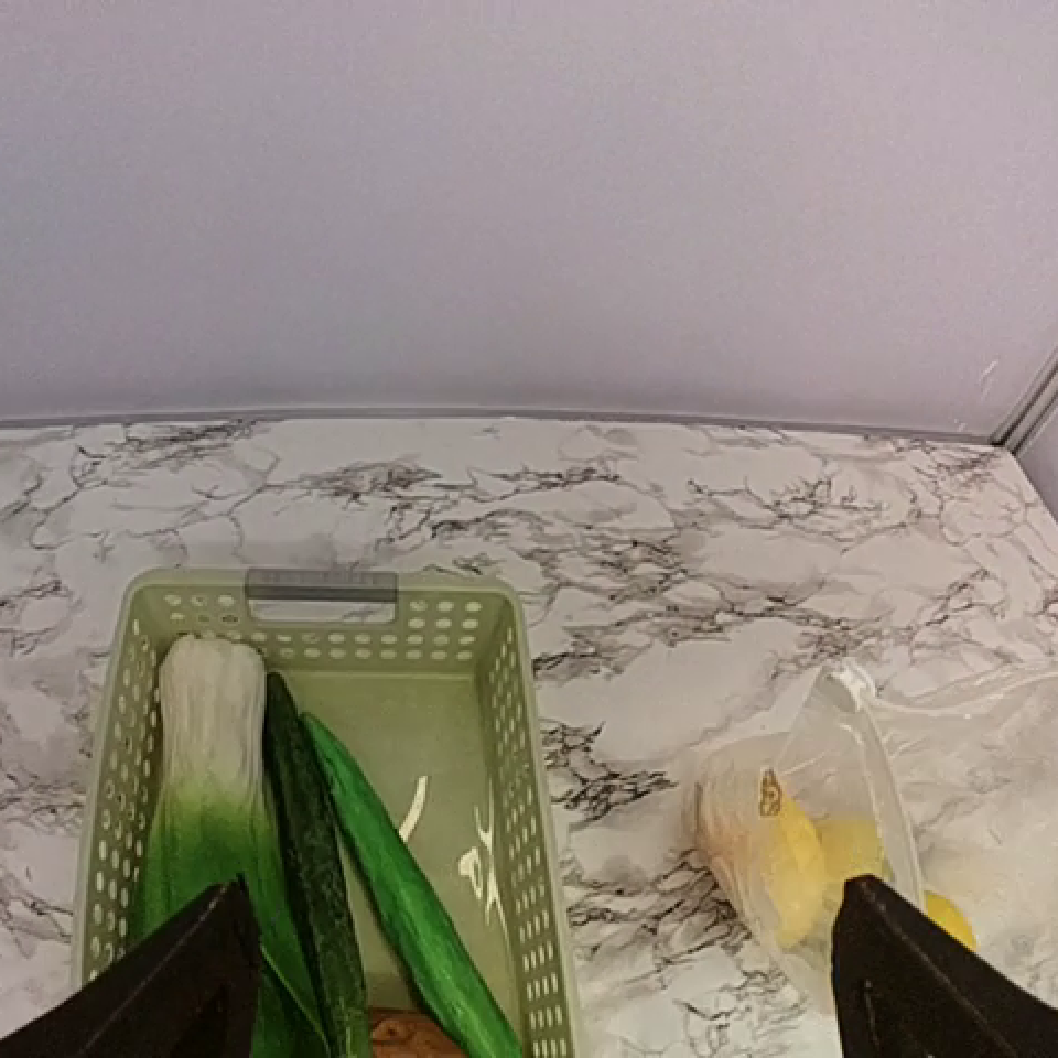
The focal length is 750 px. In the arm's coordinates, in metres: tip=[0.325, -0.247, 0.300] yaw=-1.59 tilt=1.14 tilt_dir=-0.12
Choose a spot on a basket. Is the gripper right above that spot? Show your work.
Basket: pixel (417, 671)
Going straight down, the gripper lands at: (428, 1024)
Error right in the picture ~ -0.017 m
Error up in the picture ~ 0.205 m
Picture right, in the arm's axes = (cos(yaw), sin(yaw)) = (cos(-1.59), sin(-1.59)) = (-0.019, -1.000)
Picture up, in the arm's axes = (-sin(yaw), cos(yaw)) = (1.000, -0.019)
Move = error right * picture right + error up * picture up = -0.017 * (-0.019, -1.000) + 0.205 * (1.000, -0.019) = (0.205, 0.013) m
Goal = tip + move = (0.325, -0.247) + (0.205, 0.013) = (0.530, -0.234) m
Distance to move = sqrt(0.205**2 + 0.013**2) = 0.205 m
Lined up (within 0.02 m)? 0.205 >= 0.02, so no
